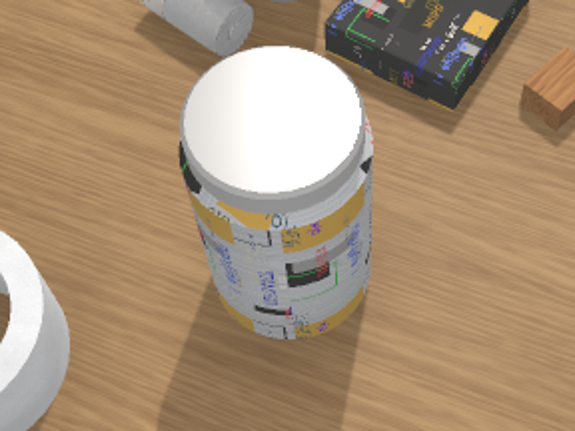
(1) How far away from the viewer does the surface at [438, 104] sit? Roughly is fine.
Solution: approximately 57 cm
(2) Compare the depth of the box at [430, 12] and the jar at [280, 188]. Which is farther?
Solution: the box
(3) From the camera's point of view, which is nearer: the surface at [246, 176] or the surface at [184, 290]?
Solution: the surface at [246, 176]
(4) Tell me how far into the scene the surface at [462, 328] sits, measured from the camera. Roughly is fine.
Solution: approximately 50 cm
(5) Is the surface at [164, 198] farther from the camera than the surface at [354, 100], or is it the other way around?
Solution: the surface at [164, 198]
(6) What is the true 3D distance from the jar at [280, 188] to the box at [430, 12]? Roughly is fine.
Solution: approximately 22 cm
